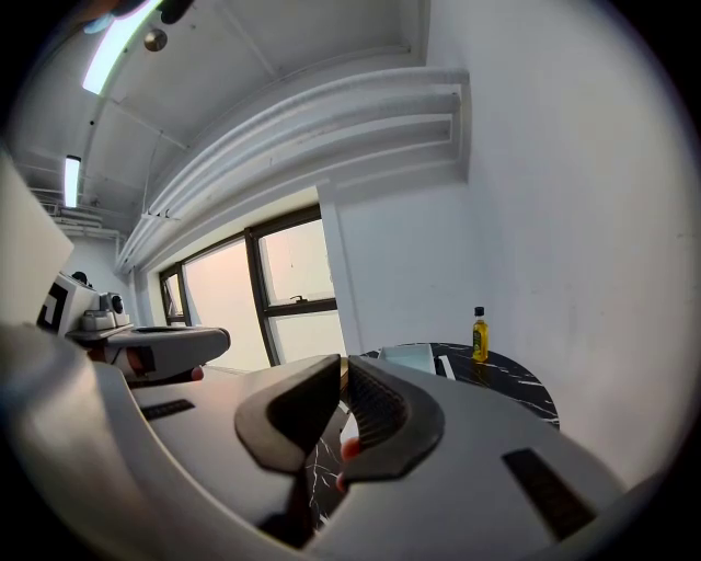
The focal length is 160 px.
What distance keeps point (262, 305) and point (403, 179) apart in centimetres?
170.5

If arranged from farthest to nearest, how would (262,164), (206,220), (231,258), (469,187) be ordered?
(231,258)
(206,220)
(262,164)
(469,187)

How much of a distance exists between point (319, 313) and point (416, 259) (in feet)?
3.261

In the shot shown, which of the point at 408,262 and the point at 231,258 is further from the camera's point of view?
the point at 231,258

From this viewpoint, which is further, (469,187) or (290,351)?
(290,351)

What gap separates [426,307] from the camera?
1.019m

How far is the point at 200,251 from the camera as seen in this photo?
5.920 feet

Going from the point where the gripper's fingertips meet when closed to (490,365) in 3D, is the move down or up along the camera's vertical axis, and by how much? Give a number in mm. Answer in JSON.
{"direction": "down", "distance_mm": 261}

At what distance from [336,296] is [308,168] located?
1.012 metres

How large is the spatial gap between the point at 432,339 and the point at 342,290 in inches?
27.48

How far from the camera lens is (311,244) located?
4.900 feet

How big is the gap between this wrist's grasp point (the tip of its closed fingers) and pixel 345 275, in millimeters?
1005

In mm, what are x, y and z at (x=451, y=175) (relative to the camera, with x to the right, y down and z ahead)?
(707, -694, 933)

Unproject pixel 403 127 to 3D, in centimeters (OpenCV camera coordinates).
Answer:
(37.8, -103.3, 89.1)

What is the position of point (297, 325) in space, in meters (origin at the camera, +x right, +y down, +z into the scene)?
(-0.521, 0.498, 1.597)

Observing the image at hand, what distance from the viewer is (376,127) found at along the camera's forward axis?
2.890 feet

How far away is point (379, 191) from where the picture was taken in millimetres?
1056

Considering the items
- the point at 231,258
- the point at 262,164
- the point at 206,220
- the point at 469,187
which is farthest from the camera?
the point at 231,258

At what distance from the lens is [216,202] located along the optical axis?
1.303 meters

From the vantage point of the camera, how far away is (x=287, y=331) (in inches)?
64.23

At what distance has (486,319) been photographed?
0.918 m

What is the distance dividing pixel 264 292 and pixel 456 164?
2.026 m

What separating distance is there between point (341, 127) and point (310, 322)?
159.0 cm

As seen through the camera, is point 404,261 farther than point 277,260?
No

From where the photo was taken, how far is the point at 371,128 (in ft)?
2.919

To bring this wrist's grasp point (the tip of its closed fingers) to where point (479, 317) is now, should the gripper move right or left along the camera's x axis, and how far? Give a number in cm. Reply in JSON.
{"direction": "right", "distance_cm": 47.4}

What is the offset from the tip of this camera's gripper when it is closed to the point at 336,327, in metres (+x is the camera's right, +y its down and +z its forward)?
(-0.106, 0.414, 1.387)
